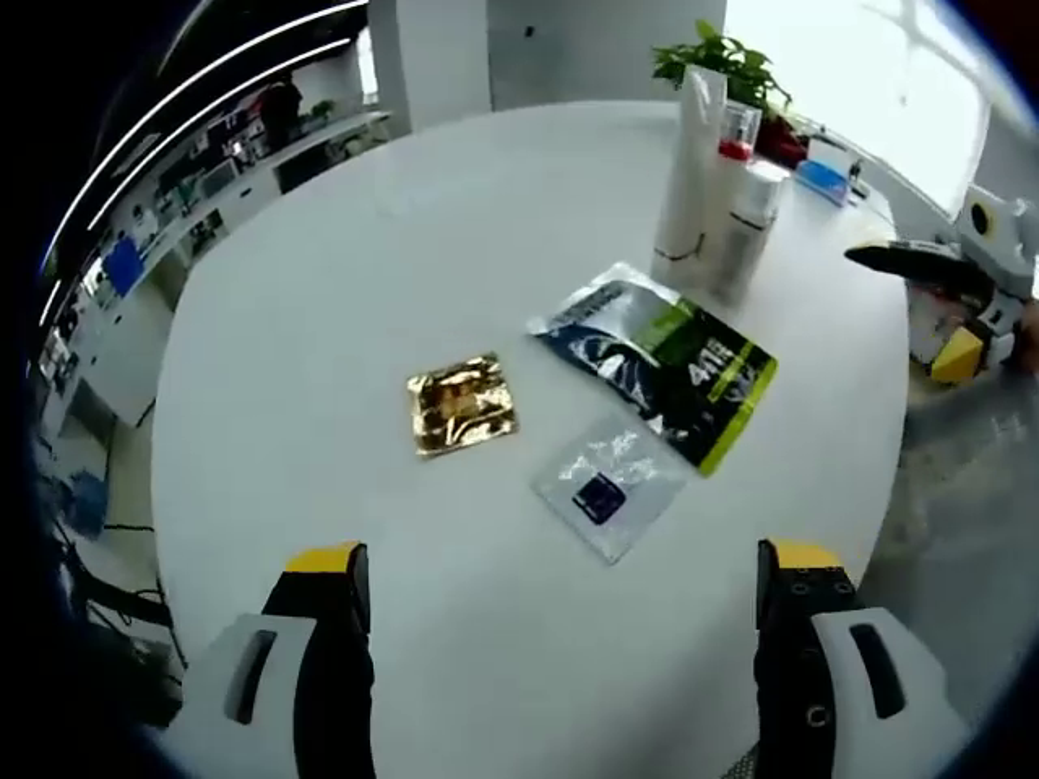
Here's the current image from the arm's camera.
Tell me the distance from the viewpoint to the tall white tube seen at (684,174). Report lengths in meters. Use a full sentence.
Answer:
The tall white tube seen at (684,174) lies at roughly 0.181 m from the camera.
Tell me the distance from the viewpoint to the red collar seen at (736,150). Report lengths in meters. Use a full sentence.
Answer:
The red collar seen at (736,150) lies at roughly 0.182 m from the camera.
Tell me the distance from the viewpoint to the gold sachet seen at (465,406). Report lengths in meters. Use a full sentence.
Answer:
The gold sachet seen at (465,406) lies at roughly 0.209 m from the camera.
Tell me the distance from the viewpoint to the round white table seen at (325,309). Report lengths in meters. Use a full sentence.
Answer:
The round white table seen at (325,309) lies at roughly 0.270 m from the camera.
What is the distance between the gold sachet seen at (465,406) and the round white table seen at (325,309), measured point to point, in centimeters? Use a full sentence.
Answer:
The real-world distance between the gold sachet seen at (465,406) and the round white table seen at (325,309) is approximately 19.8 cm.
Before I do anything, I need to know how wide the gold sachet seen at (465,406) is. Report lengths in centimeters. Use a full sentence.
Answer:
The width of the gold sachet seen at (465,406) is 6.5 cm.
